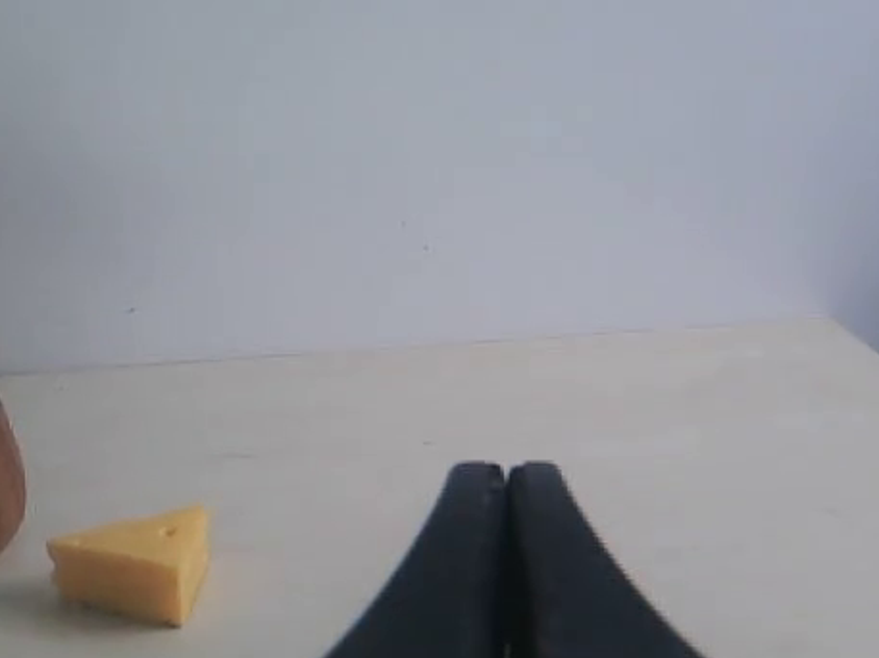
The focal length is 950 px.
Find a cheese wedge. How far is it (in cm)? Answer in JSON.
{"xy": [139, 570], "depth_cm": 42.5}
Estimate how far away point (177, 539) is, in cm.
43.5
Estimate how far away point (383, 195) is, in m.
0.658
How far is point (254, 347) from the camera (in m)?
0.687
